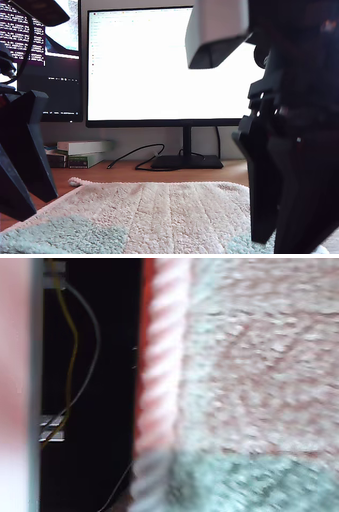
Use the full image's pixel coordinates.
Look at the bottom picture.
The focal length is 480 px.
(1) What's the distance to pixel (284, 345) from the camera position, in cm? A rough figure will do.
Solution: 15
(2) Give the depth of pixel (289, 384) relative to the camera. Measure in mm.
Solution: 147
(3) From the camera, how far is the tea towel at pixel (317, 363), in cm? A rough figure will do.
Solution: 15
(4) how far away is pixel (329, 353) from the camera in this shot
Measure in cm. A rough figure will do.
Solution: 15
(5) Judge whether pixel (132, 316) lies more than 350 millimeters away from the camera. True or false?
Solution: true
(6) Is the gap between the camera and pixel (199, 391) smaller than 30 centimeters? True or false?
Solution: true
